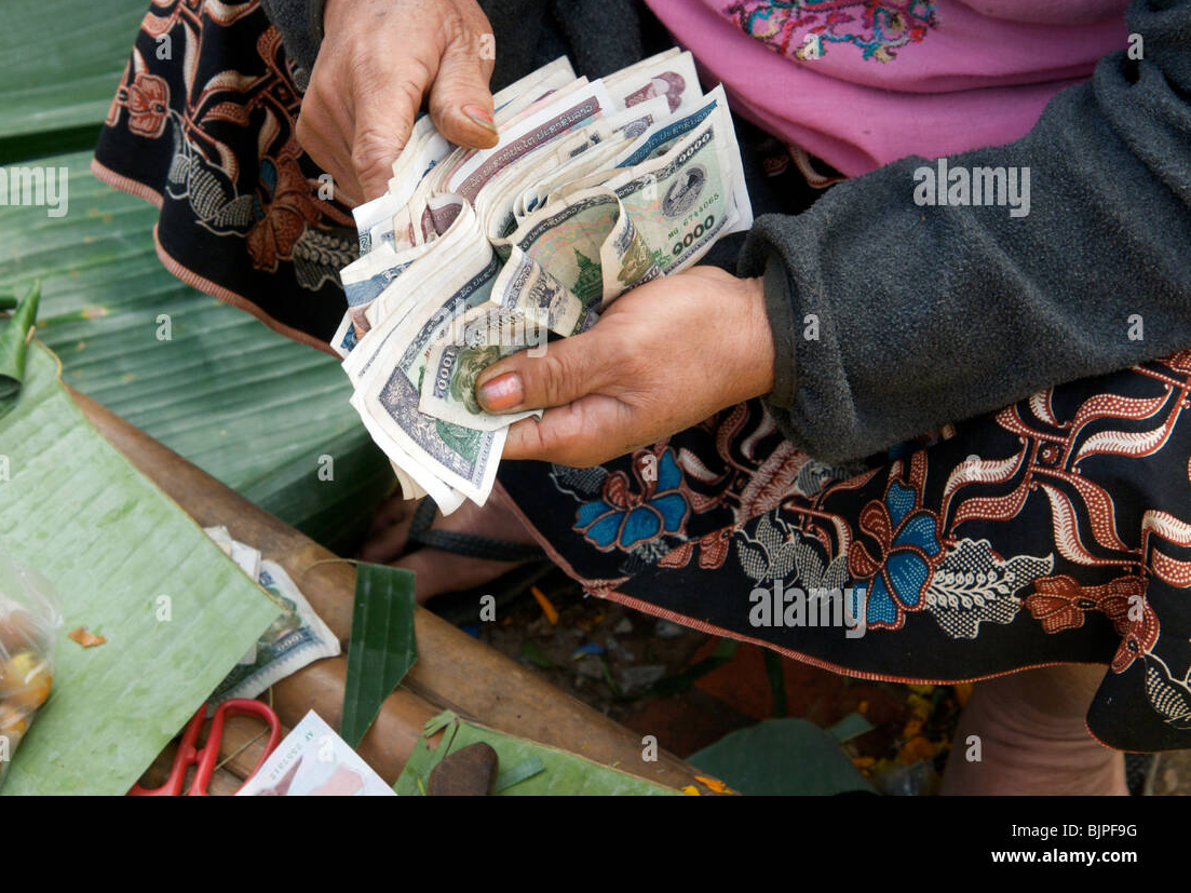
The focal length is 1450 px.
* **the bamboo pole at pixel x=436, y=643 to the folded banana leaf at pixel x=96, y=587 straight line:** 0.184 m
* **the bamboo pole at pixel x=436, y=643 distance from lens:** 0.788 m
